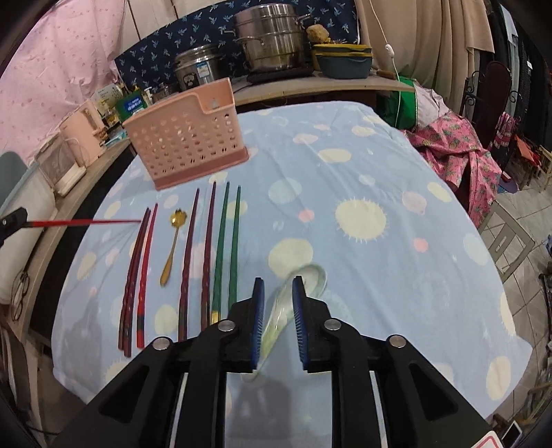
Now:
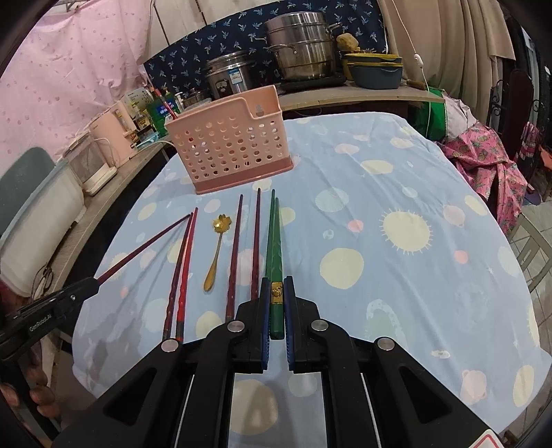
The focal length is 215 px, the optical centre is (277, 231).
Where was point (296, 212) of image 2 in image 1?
[249, 204]
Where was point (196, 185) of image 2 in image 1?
[155, 181]
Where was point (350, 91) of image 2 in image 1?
[316, 82]
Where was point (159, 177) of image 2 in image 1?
[124, 174]
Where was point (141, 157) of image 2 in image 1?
[110, 155]
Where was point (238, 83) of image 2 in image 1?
[206, 76]
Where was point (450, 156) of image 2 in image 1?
[419, 145]
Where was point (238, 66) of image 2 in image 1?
[206, 59]
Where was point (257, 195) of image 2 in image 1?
[212, 188]
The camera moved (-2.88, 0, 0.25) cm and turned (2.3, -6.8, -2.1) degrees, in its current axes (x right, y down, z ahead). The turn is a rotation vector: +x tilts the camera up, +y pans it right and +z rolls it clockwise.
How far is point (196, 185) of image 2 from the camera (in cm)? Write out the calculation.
Same point in image 1: (155, 181)
Lens distortion: too large to triangulate
Depth by eye ≈ 36.4 cm
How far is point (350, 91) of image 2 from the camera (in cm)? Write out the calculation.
Same point in image 1: (316, 82)
Lens distortion: too large to triangulate
Depth by eye ≈ 63.0 cm
